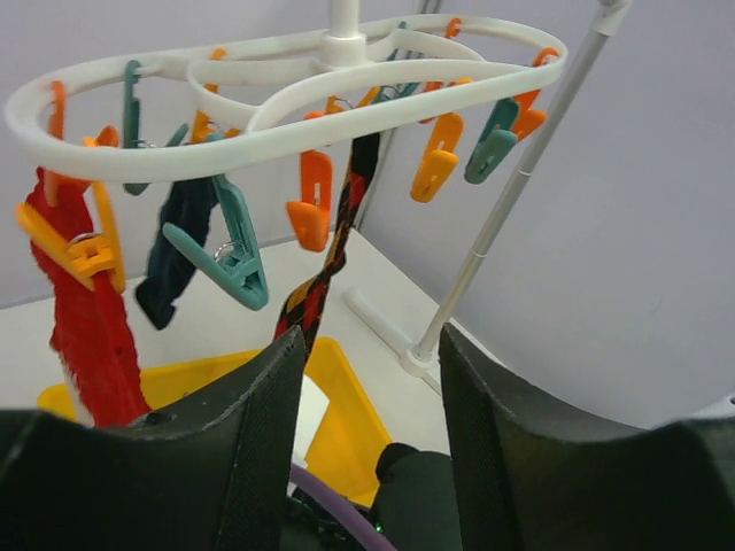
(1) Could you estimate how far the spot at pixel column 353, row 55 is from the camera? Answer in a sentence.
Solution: The distance from the camera to the spot at pixel column 353, row 55 is 228 mm.
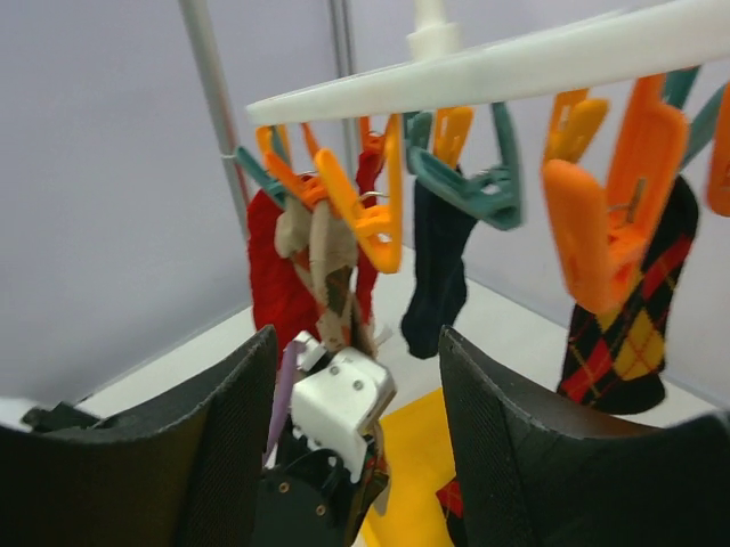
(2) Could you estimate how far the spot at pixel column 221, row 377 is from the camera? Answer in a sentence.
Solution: The distance from the camera to the spot at pixel column 221, row 377 is 100 mm.
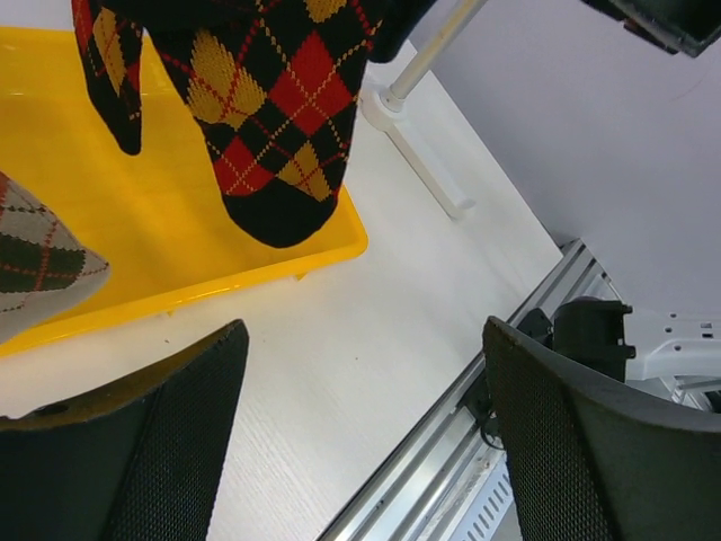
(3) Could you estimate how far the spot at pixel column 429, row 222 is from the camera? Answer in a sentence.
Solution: The distance from the camera to the spot at pixel column 429, row 222 is 575 mm.
